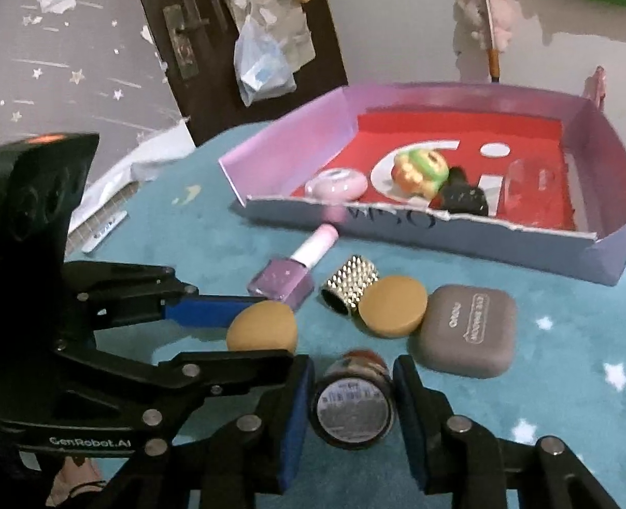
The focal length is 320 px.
What distance separates the grey case seen at (x=468, y=331) from the camera in millimetres?

134 millimetres

Please compare the glitter jar seen at (x=353, y=409) and pixel (x=214, y=187) and say which is nearer to the camera.

The glitter jar seen at (x=353, y=409)

Based on this photo, what's the distance between the glitter jar seen at (x=353, y=409) and the grey case seen at (x=468, y=331) in millimetres?

80 millimetres

Pixel (x=425, y=393) closer than pixel (x=370, y=473)?

Yep

Camera-to-pixel (x=397, y=316) range in millimetres?

158 millimetres

Which one is more in the foreground, pixel (x=234, y=402) or pixel (x=190, y=32)?

Pixel (x=234, y=402)

